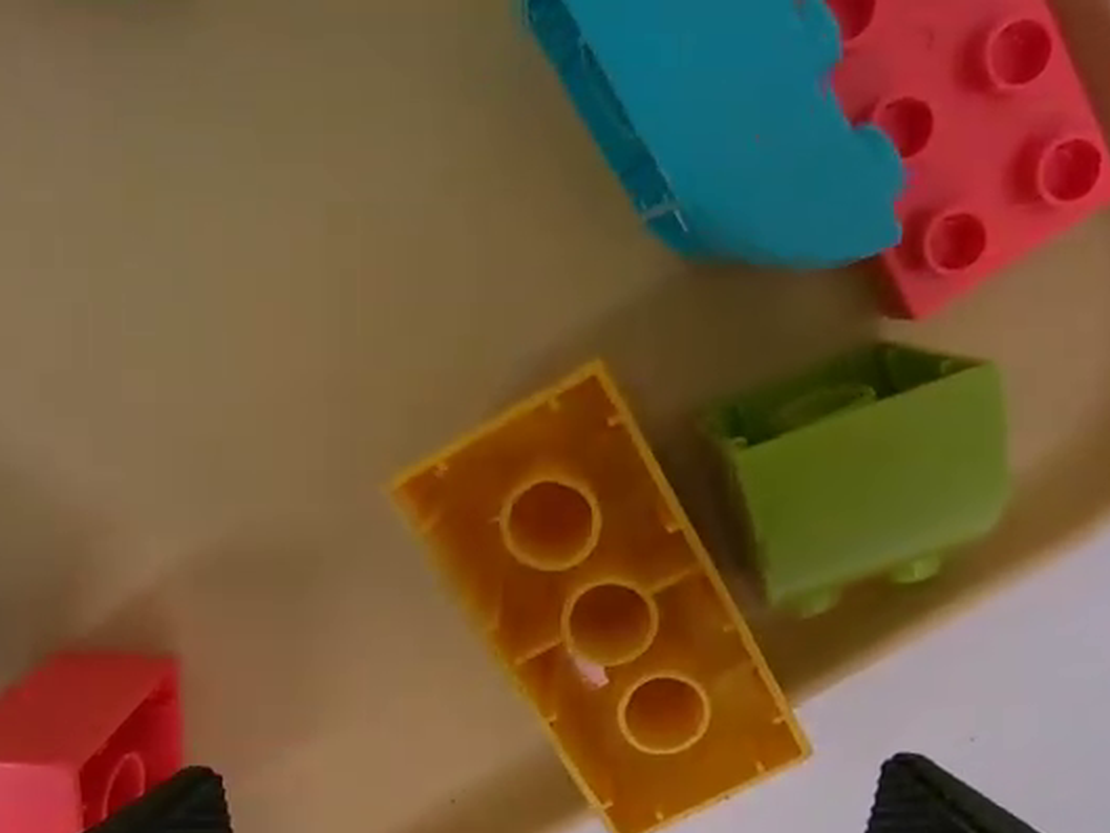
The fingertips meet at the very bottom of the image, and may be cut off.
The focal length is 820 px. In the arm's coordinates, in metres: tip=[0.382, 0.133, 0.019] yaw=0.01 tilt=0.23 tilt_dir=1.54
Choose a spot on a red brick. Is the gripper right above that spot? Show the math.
Red brick: pixel (987, 126)
Where the gripper would land: (544, 723)
Error right in the picture ≈ 0.059 m
Error up in the picture ≈ 0.079 m
Picture right, in the arm's axes = (cos(yaw), sin(yaw)) = (cos(0.01), sin(0.01)) = (1.000, 0.010)
Picture up, in the arm's axes = (-sin(yaw), cos(yaw)) = (-0.010, 1.000)
Move = error right · picture right + error up · picture up = 0.059 · (1.000, 0.010) + 0.079 · (-0.010, 1.000) = (0.058, 0.080) m
Goal = tip + move = (0.382, 0.133) + (0.058, 0.080) = (0.440, 0.213) m
Length of the move = √(0.058² + 0.080²) = 0.099 m
Lined up (within 0.02 m)? 0.099 ≥ 0.02, so no
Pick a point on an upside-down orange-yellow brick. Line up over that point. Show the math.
Upside-down orange-yellow brick: pixel (603, 609)
Where the gripper would land: (544, 723)
Error right in the picture ≈ 0.009 m
Error up in the picture ≈ 0.015 m
Picture right, in the arm's axes = (cos(yaw), sin(yaw)) = (cos(0.01), sin(0.01)) = (1.000, 0.010)
Picture up, in the arm's axes = (-sin(yaw), cos(yaw)) = (-0.010, 1.000)
Move = error right · picture right + error up · picture up = 0.009 · (1.000, 0.010) + 0.015 · (-0.010, 1.000) = (0.009, 0.015) m
Goal = tip + move = (0.382, 0.133) + (0.009, 0.015) = (0.391, 0.148) m
Length of the move = √(0.009² + 0.015²) = 0.017 m
Lined up before the move (within 0.02 m)? 0.017 < 0.02, so yes
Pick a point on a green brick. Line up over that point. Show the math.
Green brick: pixel (871, 473)
Where the gripper would land: (544, 723)
Error right in the picture ≈ 0.040 m
Error up in the picture ≈ 0.037 m
Picture right, in the arm's axes = (cos(yaw), sin(yaw)) = (cos(0.01), sin(0.01)) = (1.000, 0.010)
Picture up, in the arm's axes = (-sin(yaw), cos(yaw)) = (-0.010, 1.000)
Move = error right · picture right + error up · picture up = 0.040 · (1.000, 0.010) + 0.037 · (-0.010, 1.000) = (0.040, 0.037) m
Goal = tip + move = (0.382, 0.133) + (0.040, 0.037) = (0.422, 0.170) m
Length of the move = √(0.040² + 0.037²) = 0.054 m
Lined up before the move (within 0.02 m)? 0.054 ≥ 0.02, so no
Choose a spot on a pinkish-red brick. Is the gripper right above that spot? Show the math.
Pinkish-red brick: pixel (59, 758)
Where the gripper would land: (544, 723)
Error right in the picture ≈ -0.065 m
Error up in the picture ≈ -0.002 m
Picture right, in the arm's axes = (cos(yaw), sin(yaw)) = (cos(0.01), sin(0.01)) = (1.000, 0.010)
Picture up, in the arm's axes = (-sin(yaw), cos(yaw)) = (-0.010, 1.000)
Move = error right · picture right + error up · picture up = -0.065 · (1.000, 0.010) + (-0.002) · (-0.010, 1.000) = (-0.065, -0.003) m
Goal = tip + move = (0.382, 0.133) + (-0.065, -0.003) = (0.317, 0.130) m
Length of the move = √((-0.065)² + (-0.003)²) = 0.065 m
Lined up (within 0.02 m)? 0.065 ≥ 0.02, so no
